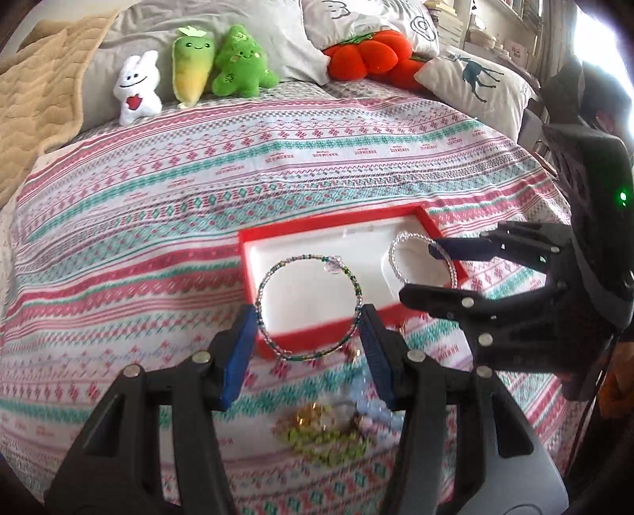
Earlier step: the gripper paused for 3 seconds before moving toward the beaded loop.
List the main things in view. Plush toys, pillows, patterned bedspread, red and white box, beaded jewelry, black robot grippers
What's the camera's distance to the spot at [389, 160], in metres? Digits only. 0.364
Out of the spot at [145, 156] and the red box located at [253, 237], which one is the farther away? spot at [145, 156]
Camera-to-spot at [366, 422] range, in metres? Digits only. 0.149
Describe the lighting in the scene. Bright light from the upper right, darker at the right edge
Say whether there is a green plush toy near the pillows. Yes, a green plush toy sits in front of the grey pillow.
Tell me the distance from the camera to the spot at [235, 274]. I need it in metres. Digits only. 0.226
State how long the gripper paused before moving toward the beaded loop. 3 seconds
